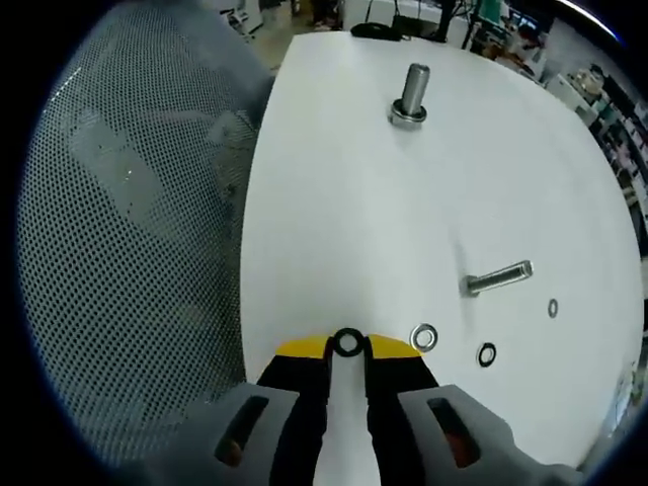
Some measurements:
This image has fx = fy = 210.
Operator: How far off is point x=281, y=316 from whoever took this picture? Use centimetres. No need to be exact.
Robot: The z-distance from the camera to point x=281, y=316 is 13cm.
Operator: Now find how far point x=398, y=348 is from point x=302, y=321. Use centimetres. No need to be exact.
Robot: Straight-line distance, point x=302, y=321 to point x=398, y=348: 7cm.
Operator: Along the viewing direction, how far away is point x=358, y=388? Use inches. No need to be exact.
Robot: Point x=358, y=388 is at a depth of 5in.
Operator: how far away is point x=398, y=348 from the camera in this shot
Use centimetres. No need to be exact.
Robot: Measured from the camera, point x=398, y=348 is 9cm away.
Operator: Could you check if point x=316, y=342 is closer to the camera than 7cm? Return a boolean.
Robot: false
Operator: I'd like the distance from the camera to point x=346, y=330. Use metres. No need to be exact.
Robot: The z-distance from the camera to point x=346, y=330 is 0.13m.
